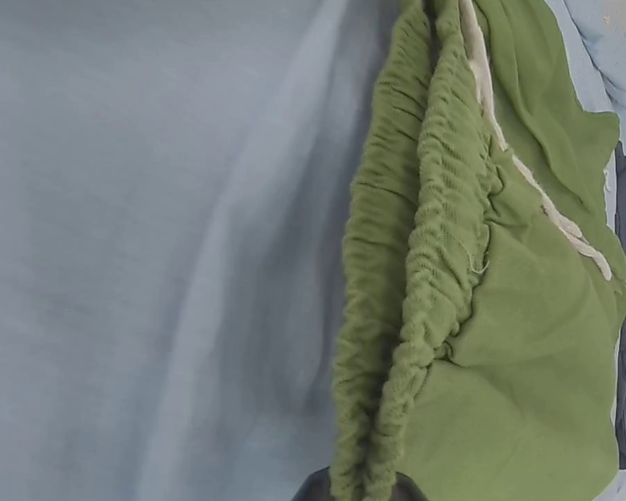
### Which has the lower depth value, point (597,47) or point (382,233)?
point (382,233)

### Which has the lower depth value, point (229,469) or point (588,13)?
point (229,469)

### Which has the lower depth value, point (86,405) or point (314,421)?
point (86,405)

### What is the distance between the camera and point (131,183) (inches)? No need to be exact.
approx. 3 inches

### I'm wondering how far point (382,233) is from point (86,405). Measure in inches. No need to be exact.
approx. 3 inches

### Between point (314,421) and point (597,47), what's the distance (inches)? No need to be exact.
approx. 35 inches

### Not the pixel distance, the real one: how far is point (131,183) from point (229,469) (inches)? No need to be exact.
approx. 3 inches

